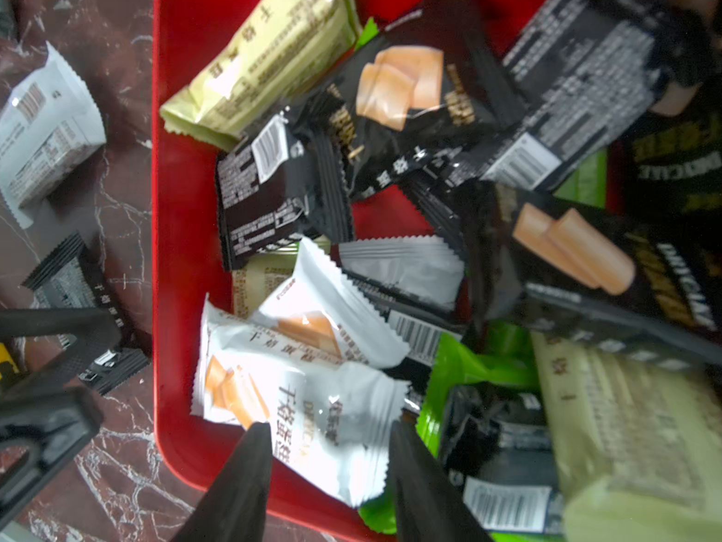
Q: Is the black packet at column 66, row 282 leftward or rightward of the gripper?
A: left
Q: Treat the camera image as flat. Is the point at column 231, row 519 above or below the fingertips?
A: Below.
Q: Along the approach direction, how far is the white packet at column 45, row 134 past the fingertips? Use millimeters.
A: 123
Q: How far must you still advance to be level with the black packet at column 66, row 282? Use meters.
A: 0.10
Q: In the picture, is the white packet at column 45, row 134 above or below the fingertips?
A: Above.
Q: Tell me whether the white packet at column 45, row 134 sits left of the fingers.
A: Yes.
